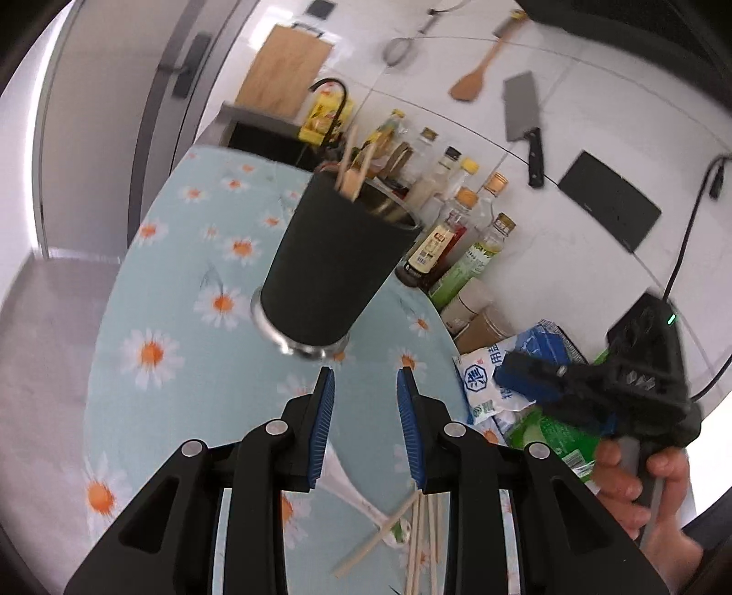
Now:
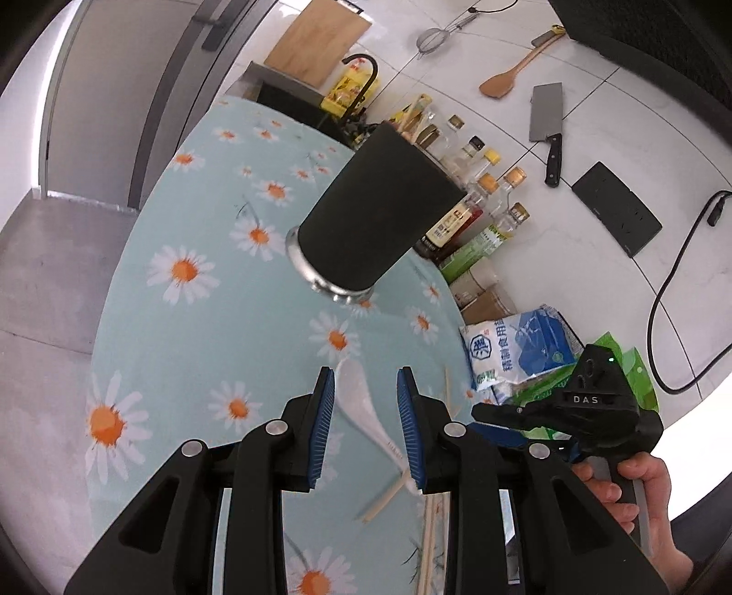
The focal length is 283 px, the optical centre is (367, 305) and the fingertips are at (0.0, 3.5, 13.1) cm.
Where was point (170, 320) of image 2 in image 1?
[143, 404]
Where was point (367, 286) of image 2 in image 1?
[339, 336]
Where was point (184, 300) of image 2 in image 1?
[153, 384]
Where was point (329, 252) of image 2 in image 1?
[293, 310]
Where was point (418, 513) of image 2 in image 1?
[400, 564]
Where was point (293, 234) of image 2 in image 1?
[258, 295]
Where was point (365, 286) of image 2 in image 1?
[336, 338]
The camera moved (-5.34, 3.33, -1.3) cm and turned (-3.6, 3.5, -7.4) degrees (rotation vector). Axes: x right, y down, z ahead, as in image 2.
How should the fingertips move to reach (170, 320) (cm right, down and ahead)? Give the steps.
Match in image 1: (143, 404)
Lens distortion: too large to triangulate
Estimated depth ≈ 16.4 cm
Right of the camera ≈ -13.8 cm
Down from the camera ≈ 1.0 cm
Offset = (right, down, depth) − fingertips = (-13.8, 1.0, 16.4) − (0.0, 3.5, 13.1) = (-13.8, -2.5, 3.3) cm
Would the fingertips close on that exact spot? no
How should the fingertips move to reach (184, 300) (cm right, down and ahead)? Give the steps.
Match in image 1: (153, 384)
Lens distortion: too large to triangulate
Estimated depth ≈ 17.9 cm
Right of the camera ≈ -13.7 cm
Down from the camera ≈ -0.4 cm
Offset = (right, down, depth) − fingertips = (-13.7, -0.4, 17.9) − (0.0, 3.5, 13.1) = (-13.7, -3.9, 4.8) cm
Would the fingertips close on that exact spot? no
